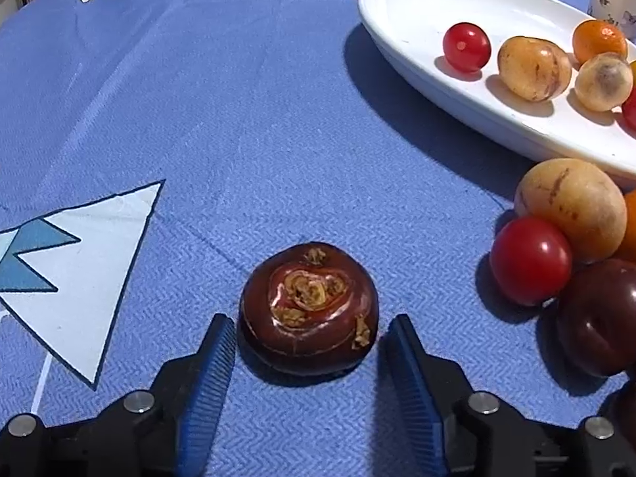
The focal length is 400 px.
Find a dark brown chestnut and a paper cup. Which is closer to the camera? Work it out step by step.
Dark brown chestnut: at (310, 303), depth ≈ 11.2 cm
Paper cup: at (620, 0), depth ≈ 23.7 cm
Comparison: 11.2 < 23.7
Closer: dark brown chestnut
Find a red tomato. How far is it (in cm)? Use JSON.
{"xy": [529, 252], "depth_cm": 11.6}
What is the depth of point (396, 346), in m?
0.11
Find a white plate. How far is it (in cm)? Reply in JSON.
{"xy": [408, 12], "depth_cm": 25.2}
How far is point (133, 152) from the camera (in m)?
0.18
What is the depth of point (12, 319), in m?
0.12
